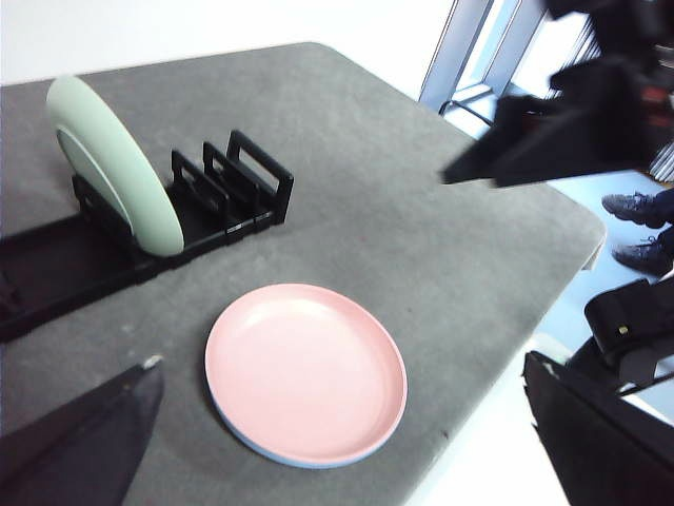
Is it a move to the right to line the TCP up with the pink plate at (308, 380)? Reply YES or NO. NO
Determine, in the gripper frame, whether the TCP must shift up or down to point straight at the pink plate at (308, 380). down
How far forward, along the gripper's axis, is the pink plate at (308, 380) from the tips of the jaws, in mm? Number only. 306
